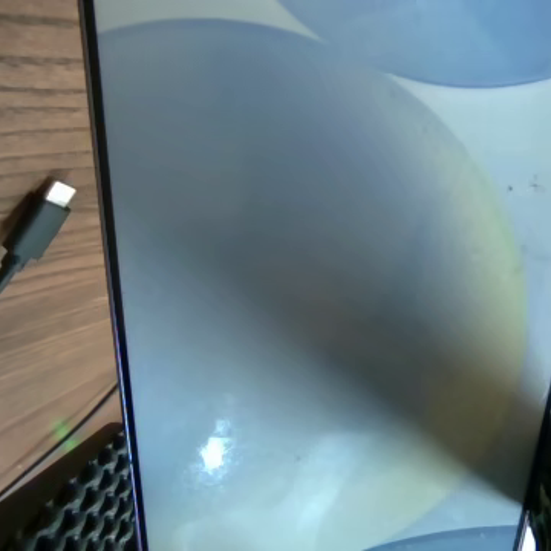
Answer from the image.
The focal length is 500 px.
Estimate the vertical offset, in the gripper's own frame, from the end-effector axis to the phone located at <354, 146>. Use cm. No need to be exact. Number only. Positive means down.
-6

